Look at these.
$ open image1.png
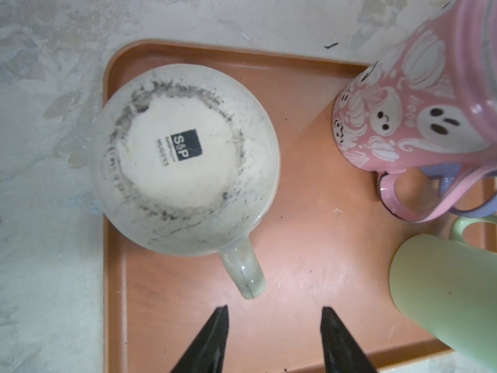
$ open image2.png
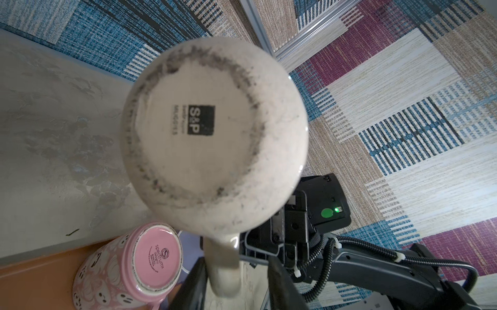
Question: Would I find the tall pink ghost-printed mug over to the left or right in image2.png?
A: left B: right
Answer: A

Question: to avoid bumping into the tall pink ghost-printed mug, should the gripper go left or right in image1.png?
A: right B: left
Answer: B

